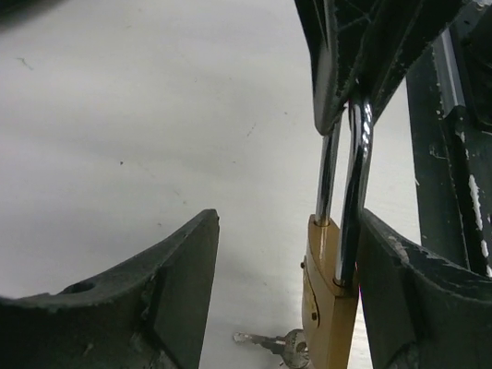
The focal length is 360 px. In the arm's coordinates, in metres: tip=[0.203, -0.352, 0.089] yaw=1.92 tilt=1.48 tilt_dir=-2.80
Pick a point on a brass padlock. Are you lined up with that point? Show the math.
Brass padlock: pixel (327, 318)
Going straight down, the gripper lands at: (268, 277)
Gap right in the image ≈ 0.015 m
Gap up in the image ≈ -0.040 m
Image right, in the arm's axes = (cos(yaw), sin(yaw)) = (cos(1.92), sin(1.92)) = (-0.342, 0.940)
Image up, in the arm's axes = (-sin(yaw), cos(yaw)) = (-0.940, -0.342)
Move = gap right × image right + gap up × image up = 0.015 × (-0.342, 0.940) + (-0.040) × (-0.940, -0.342) = (0.032, 0.028) m
New position = tip + move = (0.203, -0.352) + (0.032, 0.028) = (0.235, -0.324) m
Length of the move = √(0.032² + 0.028²) = 0.043 m
Lined up (within 0.02 m)? 0.043 ≥ 0.02, so no
